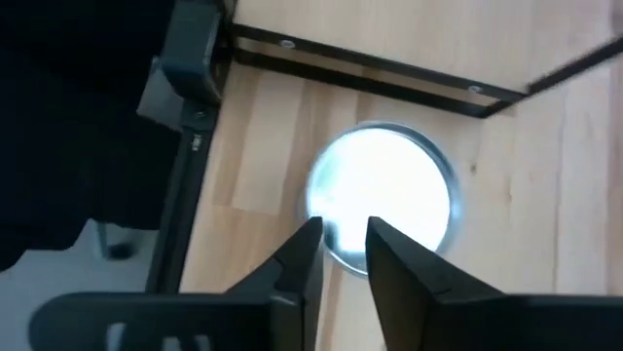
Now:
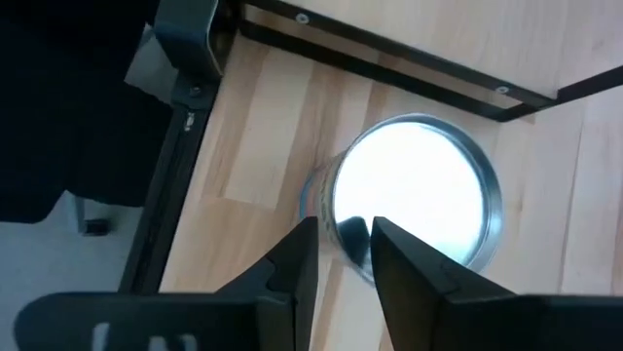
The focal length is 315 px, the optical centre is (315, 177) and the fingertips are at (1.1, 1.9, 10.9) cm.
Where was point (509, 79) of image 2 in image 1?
[480, 79]
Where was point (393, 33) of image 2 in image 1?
[369, 49]
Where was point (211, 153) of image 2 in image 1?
[217, 169]
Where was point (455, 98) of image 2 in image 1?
[436, 101]
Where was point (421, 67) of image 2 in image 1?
[401, 76]
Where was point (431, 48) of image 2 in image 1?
[406, 58]
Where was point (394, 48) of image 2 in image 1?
[373, 62]
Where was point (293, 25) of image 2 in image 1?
[282, 50]
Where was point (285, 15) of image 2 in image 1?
[273, 42]
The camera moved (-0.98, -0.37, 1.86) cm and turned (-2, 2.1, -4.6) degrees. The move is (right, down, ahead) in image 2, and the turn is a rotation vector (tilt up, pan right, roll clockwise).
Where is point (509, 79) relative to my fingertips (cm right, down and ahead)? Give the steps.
In image 1: (480, 79)
Lens distortion: small
With the camera's turn undone = (480, 79) rotated by (2, -2.1, 4.6) degrees = (475, 82)
Disparity in x = 475 - 509 = -34 px
Pixels from centre = 475 - 315 = 160 px
Depth = (focal length * move right - pixels from centre * move ahead) / disparity = (315 * (-0.98) - 160 * 1.86) / (-34) = (-308.7 - 297.6) / (-34) = -606.3 / (-34) = 17.8 cm
Right of the camera: about 11.1 cm
Down from the camera: about -5.6 cm
From the fingertips = (right, down, depth) - fingertips = (11.1, -5.6, 17.8) - (1.1, 1.9, 10.9) = (10.0, -7.5, 6.9) cm
Would closing now pinch that exact spot? no
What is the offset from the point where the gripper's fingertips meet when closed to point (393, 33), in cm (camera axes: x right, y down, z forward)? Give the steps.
In image 1: (369, 49)
Lens distortion: small
With the camera's turn undone = (369, 49) rotated by (2, -2.1, 4.6) degrees = (368, 41)
Disparity in x = 368 - 393 = -25 px
Pixels from centre = 368 - 315 = 53 px
Depth = (focal length * move right - pixels from centre * move ahead) / disparity = (315 * (-0.98) - 53 * 1.86) / (-25) = (-308.7 - 98.58) / (-25) = -407.28 / (-25) = 16.3 cm
Right of the camera = (x - centre x) * depth / focal length = (393 - 315) * 16.3 / 315 = 4.0 cm
Down from the camera = (y - centre y) * depth / focal length = (33 - 177) * 16.3 / 315 = -7.5 cm
From the fingertips = (right, down, depth) - fingertips = (4.0, -7.5, 16.3) - (1.1, 1.9, 10.9) = (2.9, -9.4, 5.4) cm
Would closing now pinch that exact spot? no
